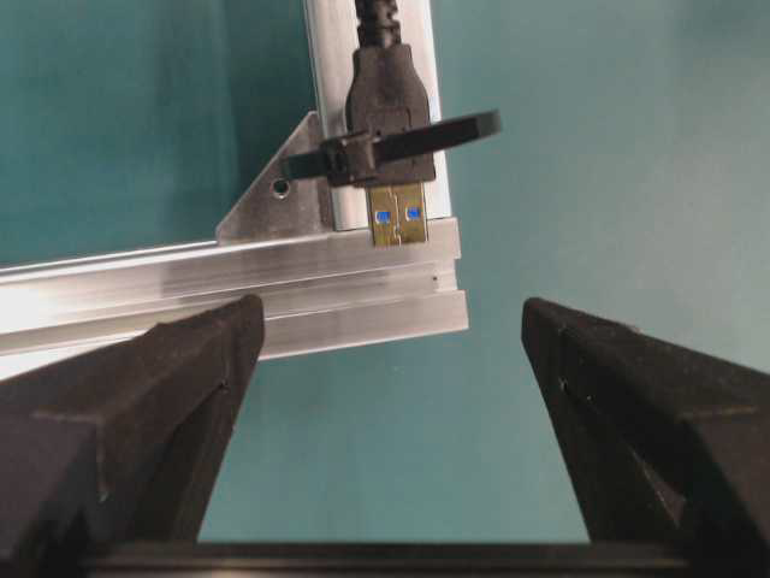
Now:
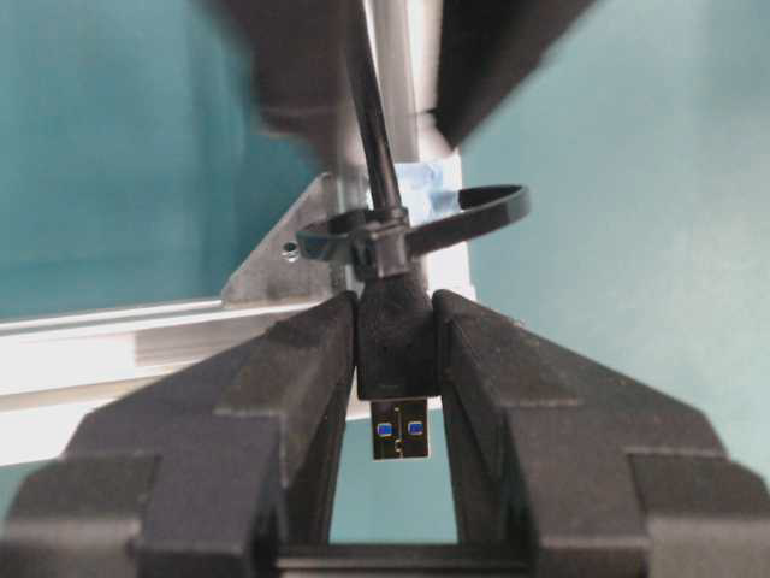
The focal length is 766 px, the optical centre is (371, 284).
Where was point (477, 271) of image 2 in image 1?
[461, 210]
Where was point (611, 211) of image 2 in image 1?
[591, 150]
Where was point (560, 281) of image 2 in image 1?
[541, 218]
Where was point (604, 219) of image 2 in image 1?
[584, 158]
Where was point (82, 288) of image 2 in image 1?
[85, 230]
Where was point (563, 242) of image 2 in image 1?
[544, 181]
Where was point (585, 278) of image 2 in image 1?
[566, 216]
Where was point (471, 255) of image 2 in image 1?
[455, 195]
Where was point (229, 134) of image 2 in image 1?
[221, 80]
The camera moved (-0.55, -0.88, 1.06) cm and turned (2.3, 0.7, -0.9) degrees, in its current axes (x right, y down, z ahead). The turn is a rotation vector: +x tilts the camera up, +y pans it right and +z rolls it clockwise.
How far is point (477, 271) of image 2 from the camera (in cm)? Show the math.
In image 1: (461, 210)
Lens distortion: small
Corrected for the turn = (461, 210) rotated by (-2.3, -0.7, 0.9) degrees = (452, 242)
Disparity in y = 242 - 271 = -29 px
Pixels from centre = 242 - 284 = -42 px
Depth = (focal length * move down - pixels from centre * move ahead) / disparity = (766 * (-0.88) - (-42) * 1.06) / (-29) = (-674.08 - (-44.52)) / (-29) = -629.56 / (-29) = 21.7 cm
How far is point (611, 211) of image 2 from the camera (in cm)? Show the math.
In image 1: (591, 150)
Lens distortion: small
Corrected for the turn = (591, 150) rotated by (-2.3, -0.7, 0.9) degrees = (581, 185)
Disparity in x = 581 - 611 = -30 px
Pixels from centre = 581 - 371 = 210 px
Depth = (focal length * move right - pixels from centre * move ahead) / disparity = (766 * (-0.55) - 210 * 1.06) / (-30) = (-421.3 - 222.6) / (-30) = -643.9 / (-30) = 21.5 cm
